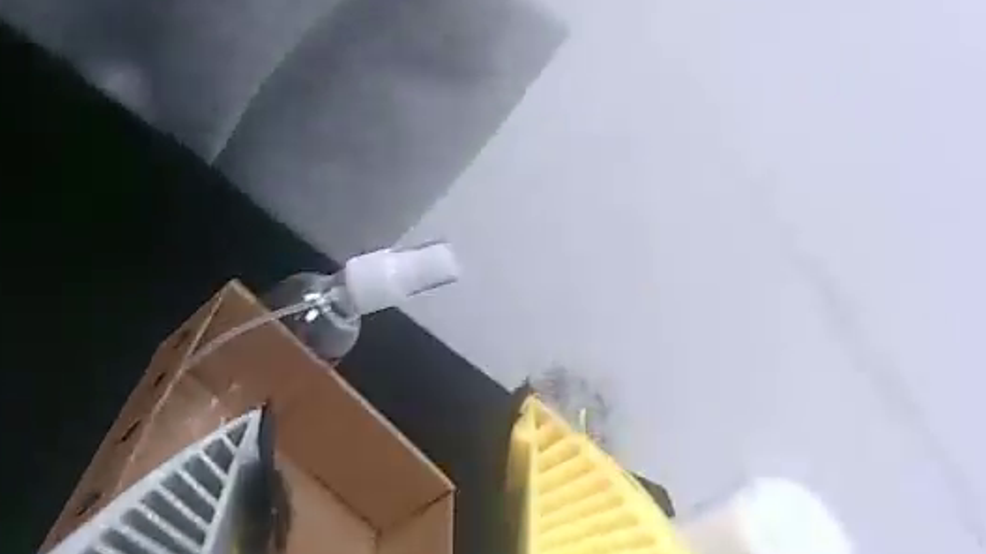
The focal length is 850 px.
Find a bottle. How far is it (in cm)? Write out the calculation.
Pixel: (380, 279)
Endpoints: (294, 332), (417, 247)
Apparent size = √((417 - 294)² + (332 - 247)²) = 150 px
Real size ≈ 5.9 cm
Depth = focal length × real size / apparent size = 850 × 5.9 / 150 = 33.4 cm
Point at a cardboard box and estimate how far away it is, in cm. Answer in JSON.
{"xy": [373, 498], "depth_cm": 42.0}
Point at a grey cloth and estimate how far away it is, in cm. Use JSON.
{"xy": [298, 17], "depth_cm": 43.6}
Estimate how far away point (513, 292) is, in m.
0.920
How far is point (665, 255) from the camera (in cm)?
85.1
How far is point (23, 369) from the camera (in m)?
0.326
